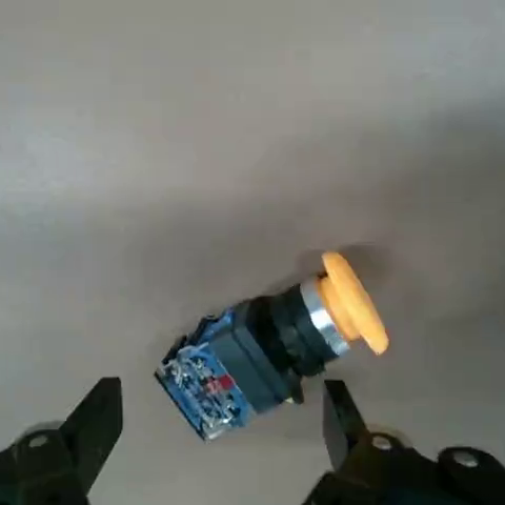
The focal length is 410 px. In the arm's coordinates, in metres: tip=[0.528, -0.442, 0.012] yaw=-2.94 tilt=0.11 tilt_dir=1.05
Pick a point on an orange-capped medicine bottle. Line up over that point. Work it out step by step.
Orange-capped medicine bottle: at (260, 352)
Going straight down, the gripper lands at: (224, 390)
Offset right in the image: about 0.014 m
Offset up in the image: about 0.022 m
Image right, in the arm's axes = (cos(yaw), sin(yaw)) = (cos(-2.94), sin(-2.94)) = (-0.980, -0.200)
Image up, in the arm's axes = (-sin(yaw), cos(yaw)) = (0.200, -0.980)
Move = offset right * image right + offset up * image up = 0.014 * (-0.980, -0.200) + 0.022 * (0.200, -0.980) = (-0.009, -0.024) m
New position = tip + move = (0.528, -0.442) + (-0.009, -0.024) = (0.519, -0.466) m
Distance to move = sqrt((-0.009)^2 + (-0.024)^2) = 0.026 m
Lined up before moving (within 0.02 m)? 0.026 >= 0.02, so no
